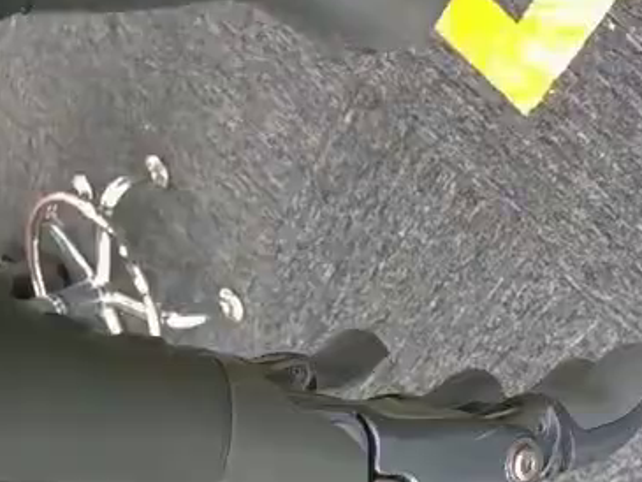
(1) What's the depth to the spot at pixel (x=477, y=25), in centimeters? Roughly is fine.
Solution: Approximately 67 cm.
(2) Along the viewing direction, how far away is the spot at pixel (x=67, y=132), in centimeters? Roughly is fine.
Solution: Maybe 120 cm.
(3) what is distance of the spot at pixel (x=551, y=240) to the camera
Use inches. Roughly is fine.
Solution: It's roughly 27 in from the lens.
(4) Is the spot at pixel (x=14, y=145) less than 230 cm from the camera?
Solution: yep
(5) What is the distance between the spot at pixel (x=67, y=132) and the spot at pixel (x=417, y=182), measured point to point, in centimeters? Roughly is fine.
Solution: Straight line: 64 cm.
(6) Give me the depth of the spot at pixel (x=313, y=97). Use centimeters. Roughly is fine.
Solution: About 84 cm.
